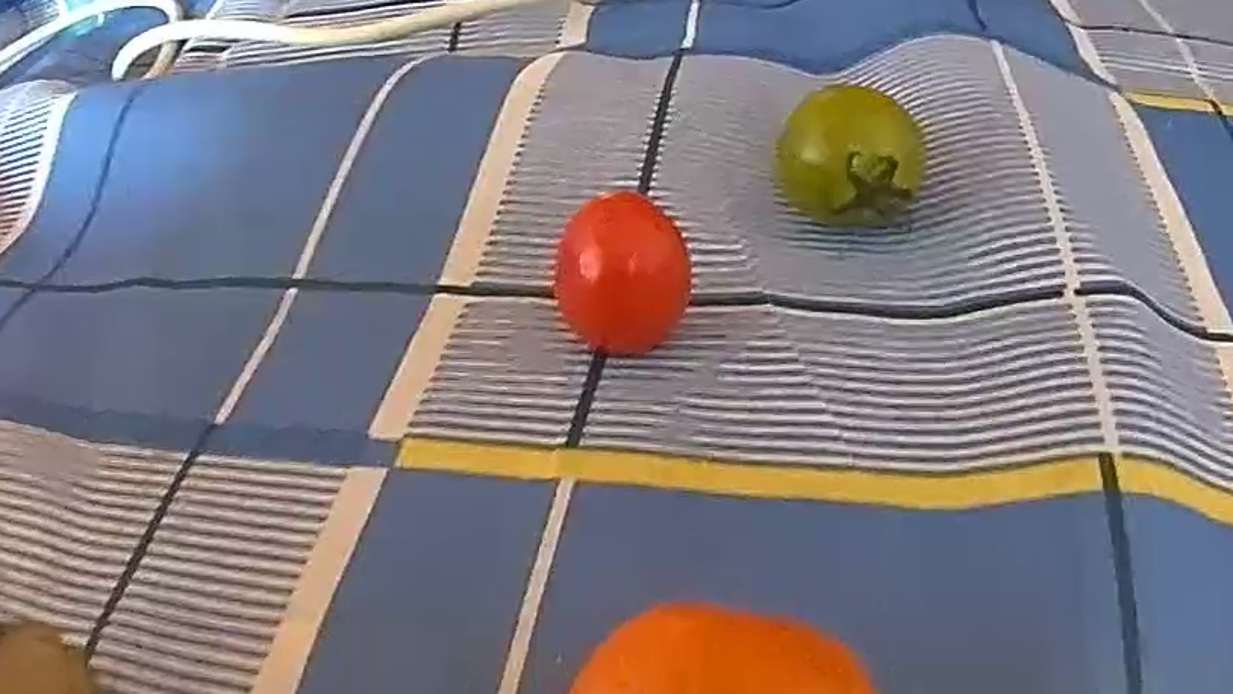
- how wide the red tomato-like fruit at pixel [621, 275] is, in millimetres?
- 25 millimetres
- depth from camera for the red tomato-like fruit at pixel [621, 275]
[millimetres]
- 163 millimetres
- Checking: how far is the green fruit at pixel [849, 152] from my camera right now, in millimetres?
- 180 millimetres
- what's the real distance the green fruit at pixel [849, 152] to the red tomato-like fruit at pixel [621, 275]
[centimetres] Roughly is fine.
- 6 centimetres
